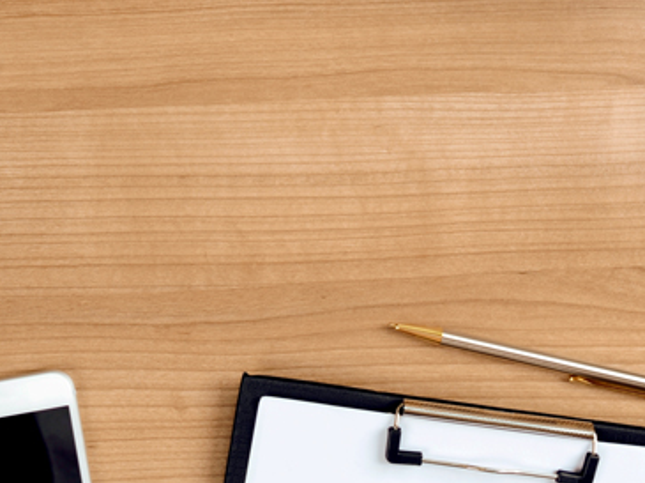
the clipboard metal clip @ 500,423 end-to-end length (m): 0.09
